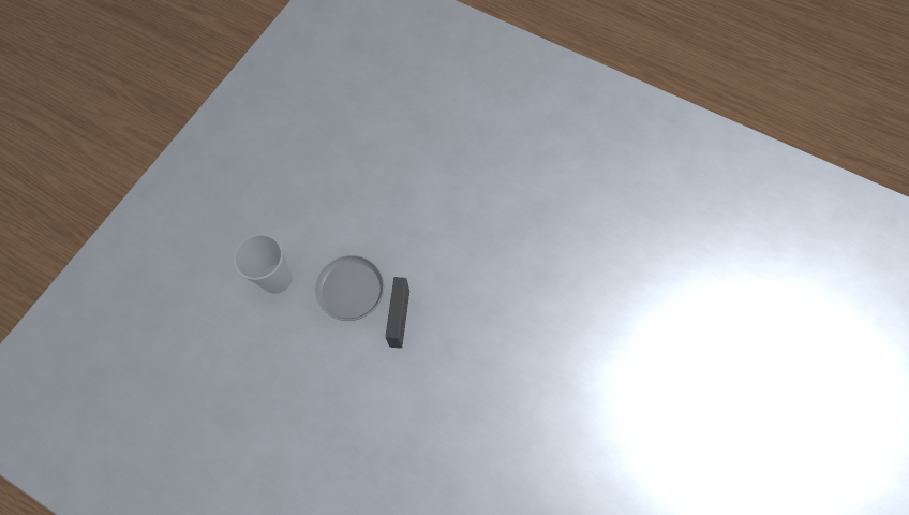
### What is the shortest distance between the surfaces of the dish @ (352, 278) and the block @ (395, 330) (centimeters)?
2.0

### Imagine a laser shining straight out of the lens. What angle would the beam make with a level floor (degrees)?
69

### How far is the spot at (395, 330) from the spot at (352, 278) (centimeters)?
14.7

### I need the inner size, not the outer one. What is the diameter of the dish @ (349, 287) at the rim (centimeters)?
10.9

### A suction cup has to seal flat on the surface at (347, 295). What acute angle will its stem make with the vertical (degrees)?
0

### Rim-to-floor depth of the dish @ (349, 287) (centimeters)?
1.4

